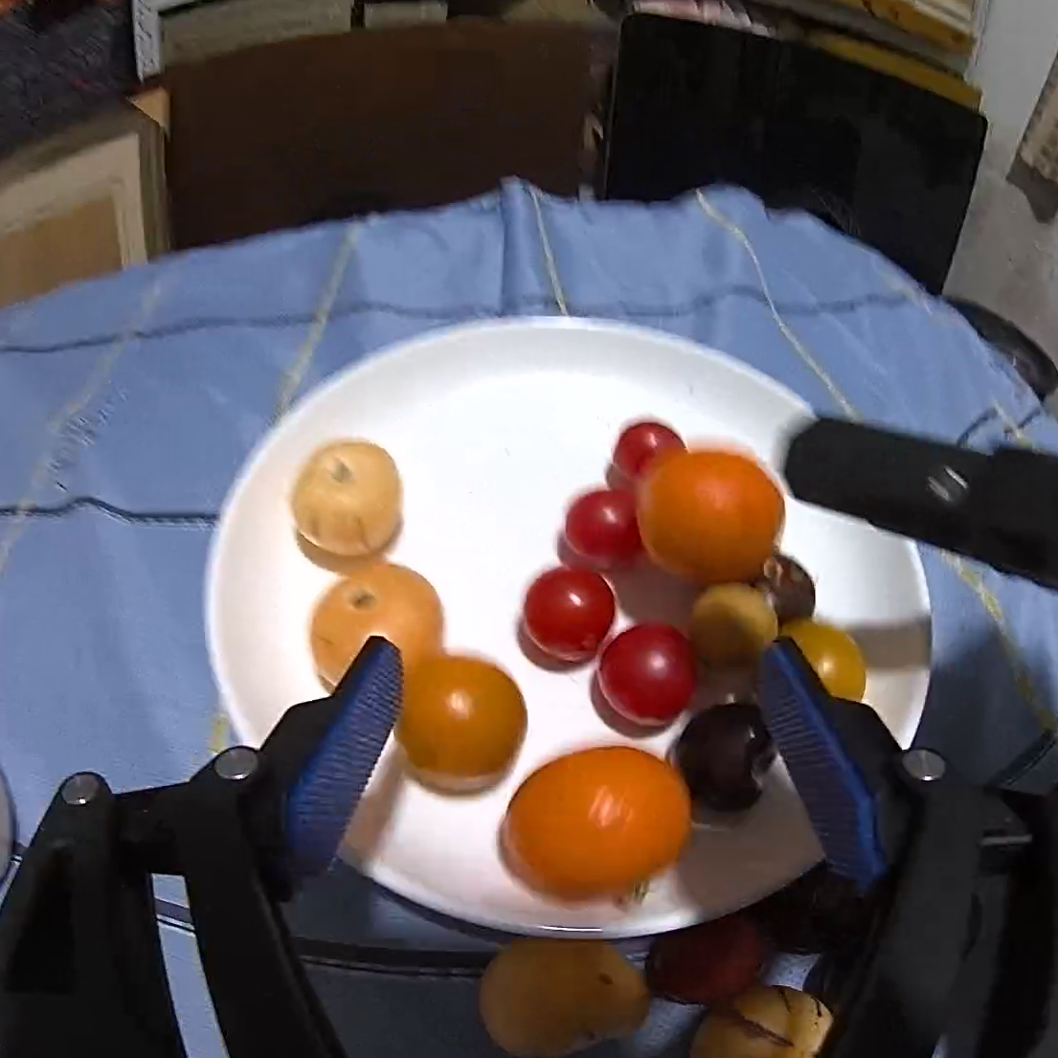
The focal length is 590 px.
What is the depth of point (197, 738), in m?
0.16
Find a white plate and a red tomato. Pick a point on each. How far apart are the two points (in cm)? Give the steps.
White plate: pixel (500, 416), depth ≈ 26.5 cm
Red tomato: pixel (569, 607), depth ≈ 17.8 cm
Gap in the image plane ≈ 7.8 cm
Depth gap = 26.5 - 17.8 = 8.7 cm
Straight-line distance = √(gap in the image plane² + depth gap²) = √(7.8² + 8.7²) = 11.7 cm
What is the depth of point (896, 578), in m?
0.20
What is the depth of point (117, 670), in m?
0.17
